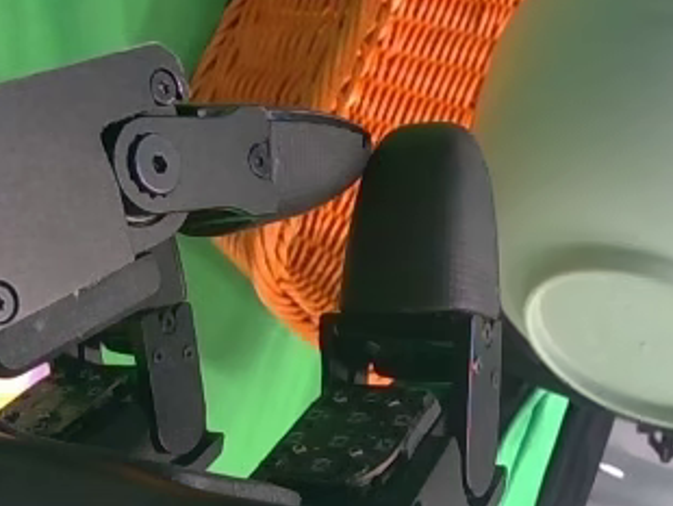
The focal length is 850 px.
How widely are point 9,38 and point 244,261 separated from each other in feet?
0.368

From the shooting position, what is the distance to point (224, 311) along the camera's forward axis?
43.8cm

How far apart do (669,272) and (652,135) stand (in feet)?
0.132

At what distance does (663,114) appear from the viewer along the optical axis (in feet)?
0.777

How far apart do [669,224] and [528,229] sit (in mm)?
45

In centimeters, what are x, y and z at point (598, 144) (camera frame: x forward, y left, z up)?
(24.8, -7.7, 3.2)

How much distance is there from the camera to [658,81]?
0.780 ft

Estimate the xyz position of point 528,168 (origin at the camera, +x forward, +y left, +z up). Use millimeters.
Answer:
(266, -60, 26)

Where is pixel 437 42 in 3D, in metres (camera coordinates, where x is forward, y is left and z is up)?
(0.511, -0.060, 0.124)

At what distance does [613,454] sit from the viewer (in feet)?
4.812

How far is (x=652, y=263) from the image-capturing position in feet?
0.808

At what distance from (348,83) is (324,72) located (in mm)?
12

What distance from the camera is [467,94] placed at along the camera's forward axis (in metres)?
0.504

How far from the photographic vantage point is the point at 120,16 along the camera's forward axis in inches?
12.80

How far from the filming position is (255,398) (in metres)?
0.487

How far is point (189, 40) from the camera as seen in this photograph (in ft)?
1.197
